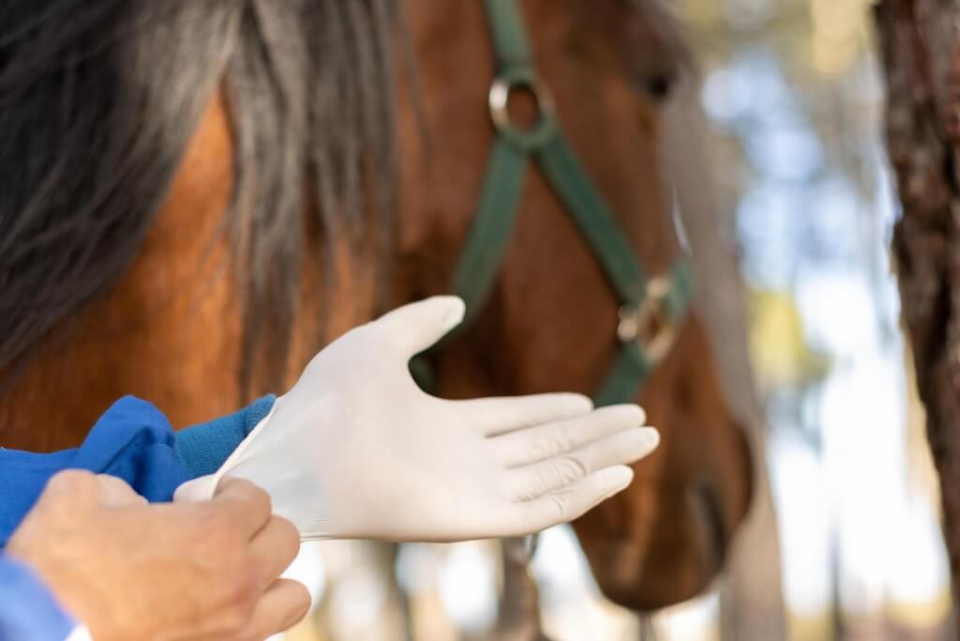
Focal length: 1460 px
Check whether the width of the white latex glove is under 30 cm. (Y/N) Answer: Y
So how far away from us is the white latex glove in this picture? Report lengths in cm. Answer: Approx. 64.2 cm
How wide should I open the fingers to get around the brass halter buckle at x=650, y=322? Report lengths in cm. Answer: Approx. 4.7 cm
